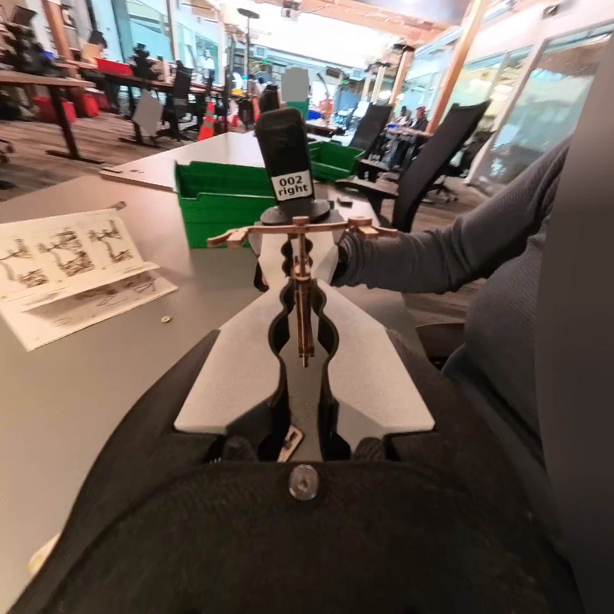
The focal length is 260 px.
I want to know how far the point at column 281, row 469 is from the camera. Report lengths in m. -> 0.052 metres.
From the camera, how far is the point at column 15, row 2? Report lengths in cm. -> 402.3 centimetres.
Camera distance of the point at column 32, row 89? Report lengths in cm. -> 374.8 centimetres.
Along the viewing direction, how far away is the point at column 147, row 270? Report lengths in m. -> 0.378 metres.
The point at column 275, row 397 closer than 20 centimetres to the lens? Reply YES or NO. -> YES.
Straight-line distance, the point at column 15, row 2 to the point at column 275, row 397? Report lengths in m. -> 7.696 metres.
